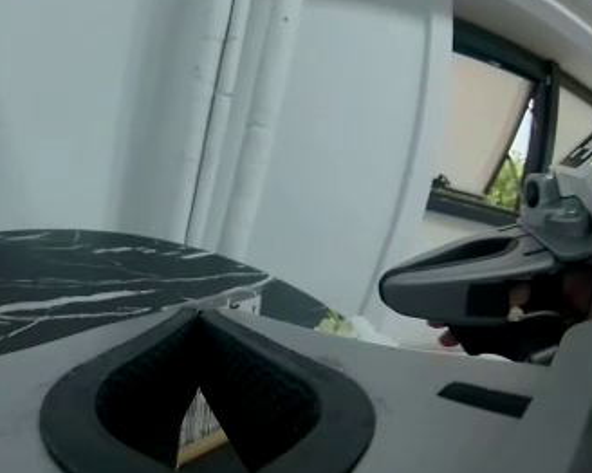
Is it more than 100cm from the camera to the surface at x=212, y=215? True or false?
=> False
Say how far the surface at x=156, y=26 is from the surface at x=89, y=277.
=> Looks like 86.7cm.
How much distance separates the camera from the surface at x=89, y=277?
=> Roughly 33.7cm.
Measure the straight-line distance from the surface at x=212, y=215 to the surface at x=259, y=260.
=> Just about 32.9cm.
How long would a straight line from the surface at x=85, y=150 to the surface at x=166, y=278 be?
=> My estimate is 46.2cm.
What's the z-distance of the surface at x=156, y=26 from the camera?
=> Close to 66.2cm.
